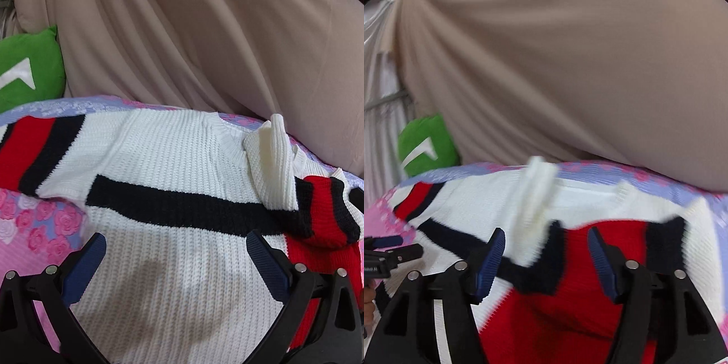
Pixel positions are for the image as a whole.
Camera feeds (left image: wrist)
Where along the depth axis is the white knit sweater at (175, 157), counting from the camera (millimeters)? Roughly is fine. 217 mm.
Let me know whether the spot at (143, 113) is farther from the camera than 590 mm. Answer yes or no. No.
How far is it from the spot at (189, 202) over to the beige curtain at (231, 56) (millimeters)? Roughly is fine. 278 mm.
Taking depth into account, what's the distance between the white knit sweater at (175, 157) and the spot at (180, 314) (millimeters)? Roughly is fine. 176 mm.
Of the spot at (191, 148) and the spot at (158, 68), which sits deeper in the scene? The spot at (158, 68).
Let me know the depth of the beige curtain at (231, 56). Give it in millimeters. Roughly is fine. 249 mm.
